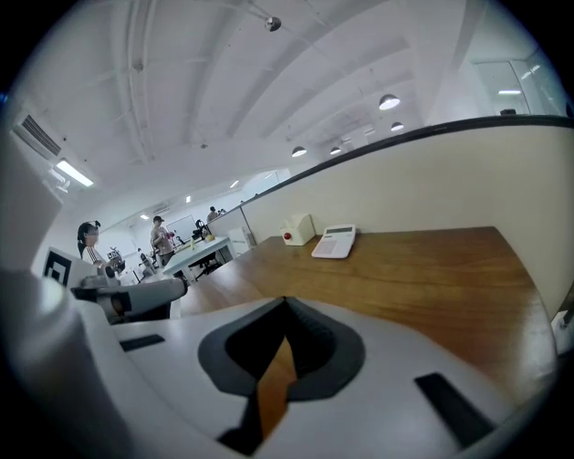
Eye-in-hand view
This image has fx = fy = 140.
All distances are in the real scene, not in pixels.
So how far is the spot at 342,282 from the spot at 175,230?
5.75 m
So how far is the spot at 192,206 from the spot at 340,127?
6.15 m
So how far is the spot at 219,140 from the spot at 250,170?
1.33 m
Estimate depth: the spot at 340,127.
3.99 m
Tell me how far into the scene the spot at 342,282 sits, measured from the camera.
0.28 m
